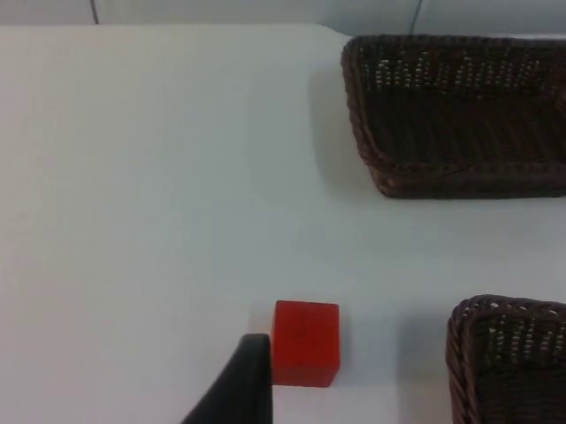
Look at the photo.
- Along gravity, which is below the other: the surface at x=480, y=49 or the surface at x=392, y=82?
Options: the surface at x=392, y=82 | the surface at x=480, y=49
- the surface at x=392, y=82
